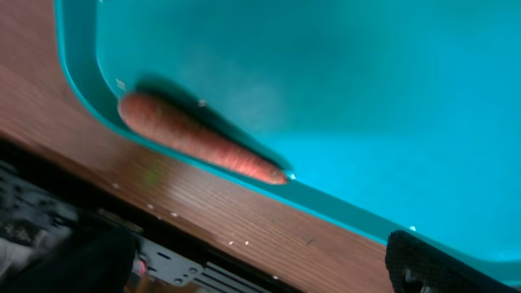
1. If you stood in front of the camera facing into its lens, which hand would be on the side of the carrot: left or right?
right
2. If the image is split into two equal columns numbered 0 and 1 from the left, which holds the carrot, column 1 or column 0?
column 0
